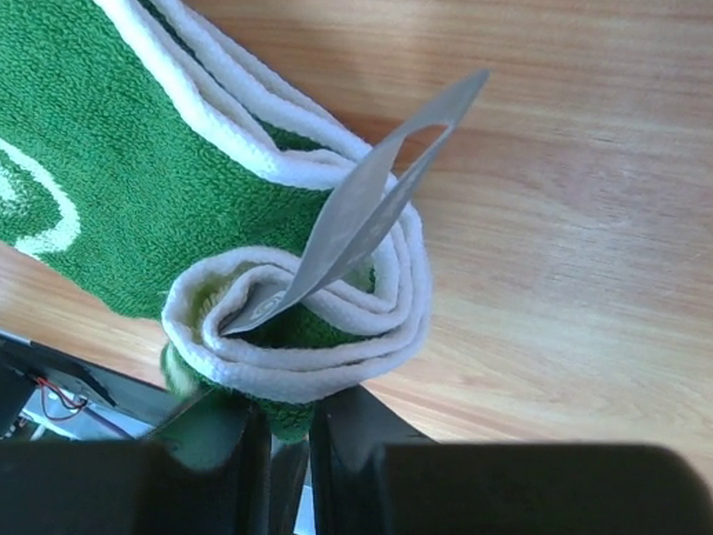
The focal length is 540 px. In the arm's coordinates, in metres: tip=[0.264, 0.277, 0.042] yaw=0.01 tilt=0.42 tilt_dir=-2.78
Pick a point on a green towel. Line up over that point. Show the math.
Green towel: pixel (43, 83)
Spot straight below the gripper: (325, 266)
Gap right in the image ≈ -0.061 m
Gap up in the image ≈ 0.061 m
Image right, in the arm's axes = (cos(yaw), sin(yaw)) = (cos(0.01), sin(0.01)) = (1.000, 0.010)
Image up, in the arm's axes = (-sin(yaw), cos(yaw)) = (-0.010, 1.000)
Move = gap right × image right + gap up × image up = -0.061 × (1.000, 0.010) + 0.061 × (-0.010, 1.000) = (-0.062, 0.060) m
Target = tip + move = (0.264, 0.277) + (-0.062, 0.060) = (0.202, 0.337) m
Length of the move = √((-0.062)² + 0.060²) = 0.086 m
Lined up to begin with (within 0.02 m)? 0.086 ≥ 0.02, so no
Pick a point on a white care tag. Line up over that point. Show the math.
White care tag: pixel (355, 219)
Spot straight below the gripper: (325, 266)
Gap right in the image ≈ 0.013 m
Gap up in the image ≈ 0.056 m
Image right, in the arm's axes = (cos(yaw), sin(yaw)) = (cos(0.01), sin(0.01)) = (1.000, 0.010)
Image up, in the arm's axes = (-sin(yaw), cos(yaw)) = (-0.010, 1.000)
Move = gap right × image right + gap up × image up = 0.013 × (1.000, 0.010) + 0.056 × (-0.010, 1.000) = (0.012, 0.056) m
Target = tip + move = (0.264, 0.277) + (0.012, 0.056) = (0.276, 0.333) m
Length of the move = √(0.012² + 0.056²) = 0.057 m
Lined up to begin with (within 0.02 m)? 0.057 ≥ 0.02, so no
